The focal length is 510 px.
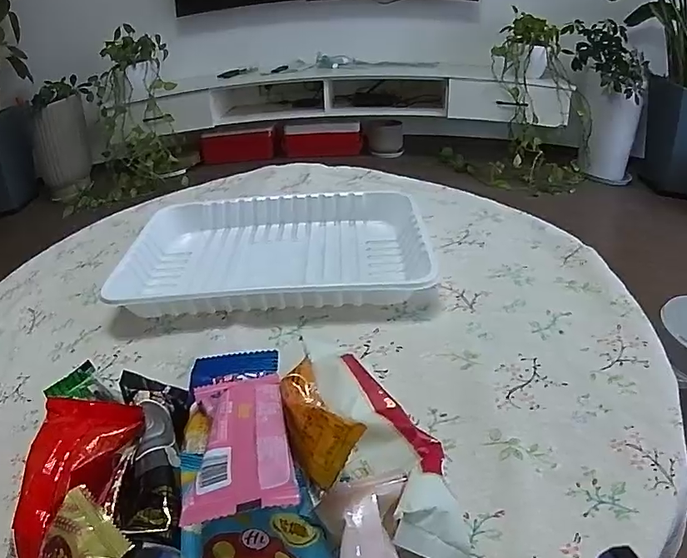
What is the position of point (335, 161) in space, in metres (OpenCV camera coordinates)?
(-0.042, -0.523, 2.231)

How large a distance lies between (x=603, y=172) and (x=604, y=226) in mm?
526

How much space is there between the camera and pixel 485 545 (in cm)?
21.8

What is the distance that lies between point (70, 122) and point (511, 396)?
2.373 m

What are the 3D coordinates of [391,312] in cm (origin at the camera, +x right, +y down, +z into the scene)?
(3.8, 2.6, 40.0)

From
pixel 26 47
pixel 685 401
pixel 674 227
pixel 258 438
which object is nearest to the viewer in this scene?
pixel 258 438

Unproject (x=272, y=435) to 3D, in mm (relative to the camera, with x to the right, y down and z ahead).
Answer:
(-31, 67, 212)

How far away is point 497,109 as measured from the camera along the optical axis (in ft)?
6.559

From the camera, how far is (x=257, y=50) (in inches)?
87.96

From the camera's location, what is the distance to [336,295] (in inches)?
15.55

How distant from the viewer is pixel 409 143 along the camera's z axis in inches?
92.56

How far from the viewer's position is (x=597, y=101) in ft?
6.329

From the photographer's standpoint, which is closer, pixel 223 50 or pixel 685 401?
pixel 685 401

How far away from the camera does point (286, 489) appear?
0.176m

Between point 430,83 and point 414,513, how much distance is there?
2256mm

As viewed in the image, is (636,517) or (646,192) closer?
(636,517)

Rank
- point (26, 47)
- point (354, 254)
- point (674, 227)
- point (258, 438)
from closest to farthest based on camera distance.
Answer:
point (258, 438), point (354, 254), point (674, 227), point (26, 47)

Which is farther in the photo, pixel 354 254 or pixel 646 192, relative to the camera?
pixel 646 192

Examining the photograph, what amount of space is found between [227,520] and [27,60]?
275.6cm

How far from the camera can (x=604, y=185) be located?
2.076 meters

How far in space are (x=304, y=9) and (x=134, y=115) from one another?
0.874 metres

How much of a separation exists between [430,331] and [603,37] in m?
2.148

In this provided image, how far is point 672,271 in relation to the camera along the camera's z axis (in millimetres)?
1448
